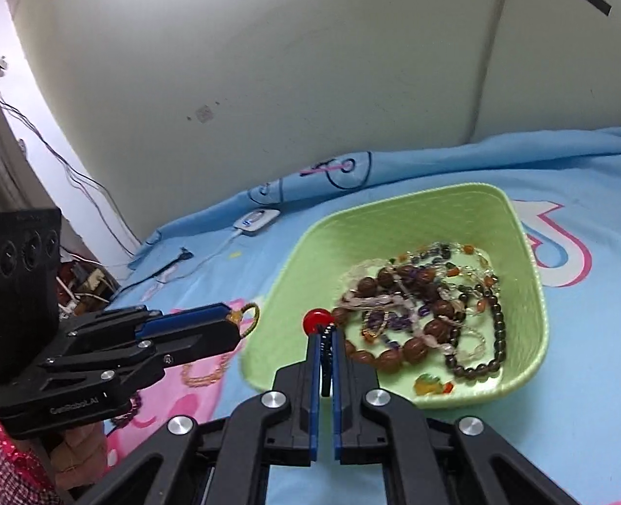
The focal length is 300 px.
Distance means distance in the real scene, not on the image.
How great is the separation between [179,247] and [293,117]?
1.269 feet

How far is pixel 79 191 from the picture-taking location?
2.251 feet

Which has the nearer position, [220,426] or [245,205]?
[220,426]

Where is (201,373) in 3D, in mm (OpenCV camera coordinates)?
(-109, 118, 264)

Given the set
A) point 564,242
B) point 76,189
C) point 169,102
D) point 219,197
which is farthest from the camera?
point 76,189

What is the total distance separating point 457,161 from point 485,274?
16.2cm

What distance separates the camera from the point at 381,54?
284 mm

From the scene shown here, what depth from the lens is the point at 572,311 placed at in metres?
0.132

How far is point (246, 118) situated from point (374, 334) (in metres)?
0.373

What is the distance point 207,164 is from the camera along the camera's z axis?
1.688 ft

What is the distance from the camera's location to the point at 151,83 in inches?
16.69

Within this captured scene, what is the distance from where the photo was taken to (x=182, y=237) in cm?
65.4

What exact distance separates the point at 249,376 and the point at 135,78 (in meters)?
0.567

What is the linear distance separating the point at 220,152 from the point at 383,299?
15.77 inches

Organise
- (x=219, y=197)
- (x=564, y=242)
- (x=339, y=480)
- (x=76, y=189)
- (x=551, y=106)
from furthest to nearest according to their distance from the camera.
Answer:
(x=76, y=189) → (x=219, y=197) → (x=551, y=106) → (x=564, y=242) → (x=339, y=480)

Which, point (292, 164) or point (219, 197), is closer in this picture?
point (292, 164)

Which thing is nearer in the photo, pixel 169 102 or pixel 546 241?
pixel 546 241

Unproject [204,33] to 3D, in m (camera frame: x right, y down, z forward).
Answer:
(-0.160, -0.323, 0.332)

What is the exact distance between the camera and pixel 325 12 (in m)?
0.270

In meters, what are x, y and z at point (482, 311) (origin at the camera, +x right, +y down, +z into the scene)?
(0.106, 0.036, 0.160)

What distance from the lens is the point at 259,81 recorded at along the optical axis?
1.201ft

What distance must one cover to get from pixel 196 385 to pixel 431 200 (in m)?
0.270

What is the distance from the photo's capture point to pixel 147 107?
0.467 metres
